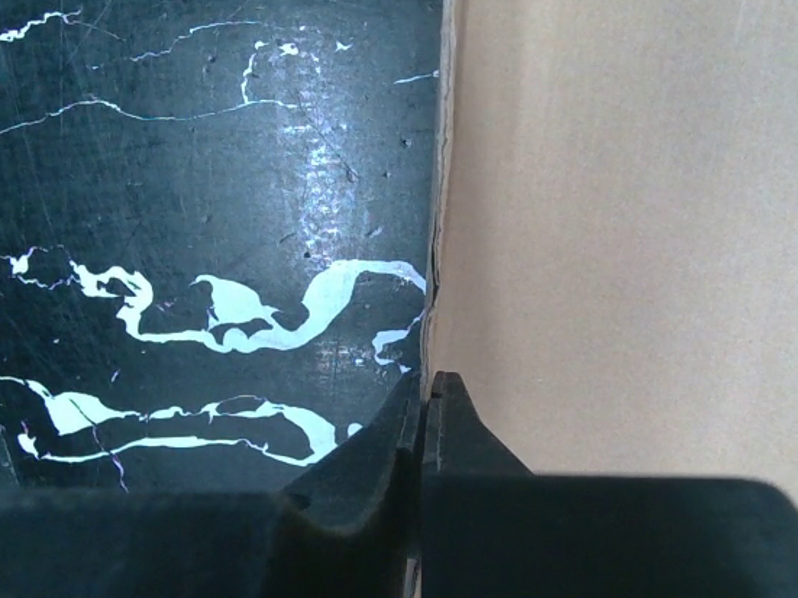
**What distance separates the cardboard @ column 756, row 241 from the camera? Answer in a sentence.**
Its depth is about 168 millimeters.

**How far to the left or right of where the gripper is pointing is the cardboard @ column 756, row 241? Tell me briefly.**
88 millimeters to the right.

